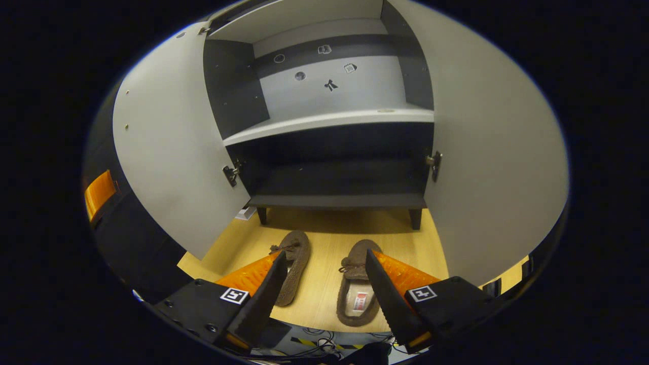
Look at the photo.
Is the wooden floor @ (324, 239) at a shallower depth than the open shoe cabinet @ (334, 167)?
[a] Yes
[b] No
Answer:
a
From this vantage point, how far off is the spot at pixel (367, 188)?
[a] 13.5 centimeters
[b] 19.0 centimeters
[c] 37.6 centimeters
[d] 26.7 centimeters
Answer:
c
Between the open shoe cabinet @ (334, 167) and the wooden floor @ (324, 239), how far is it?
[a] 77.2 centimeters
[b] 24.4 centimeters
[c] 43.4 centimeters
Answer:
b
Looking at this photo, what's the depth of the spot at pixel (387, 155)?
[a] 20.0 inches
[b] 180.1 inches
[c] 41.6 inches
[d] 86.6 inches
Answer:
a
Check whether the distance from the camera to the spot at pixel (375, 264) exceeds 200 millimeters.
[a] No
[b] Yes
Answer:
a
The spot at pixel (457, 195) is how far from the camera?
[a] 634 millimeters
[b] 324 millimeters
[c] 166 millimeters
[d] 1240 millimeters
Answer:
c
